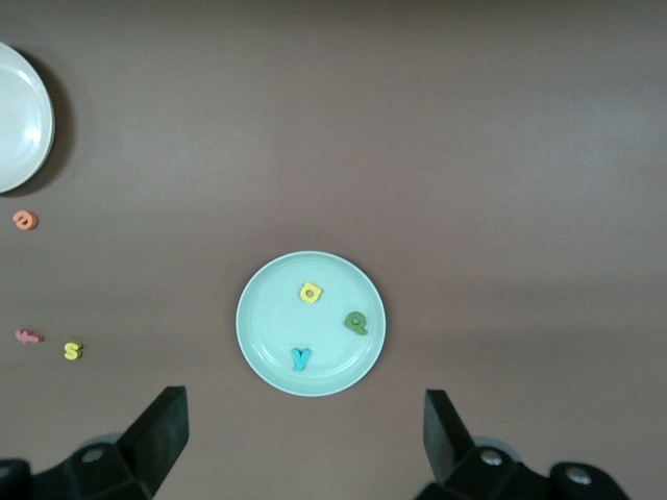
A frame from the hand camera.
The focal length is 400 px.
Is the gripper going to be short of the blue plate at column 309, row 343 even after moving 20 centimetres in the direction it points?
yes
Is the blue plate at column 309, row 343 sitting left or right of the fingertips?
left
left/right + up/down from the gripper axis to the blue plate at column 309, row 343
2.3 centimetres left, then 11.2 centimetres down
